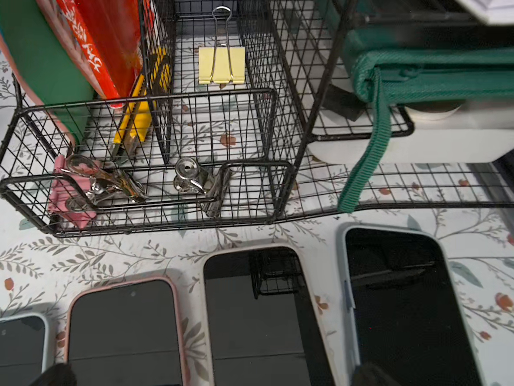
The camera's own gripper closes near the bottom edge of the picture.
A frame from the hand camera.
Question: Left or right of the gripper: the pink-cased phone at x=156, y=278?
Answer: left

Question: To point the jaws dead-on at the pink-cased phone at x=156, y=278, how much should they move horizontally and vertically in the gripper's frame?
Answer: 1.9 inches left and 1.7 inches down

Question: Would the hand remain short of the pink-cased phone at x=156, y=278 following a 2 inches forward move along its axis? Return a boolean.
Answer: true

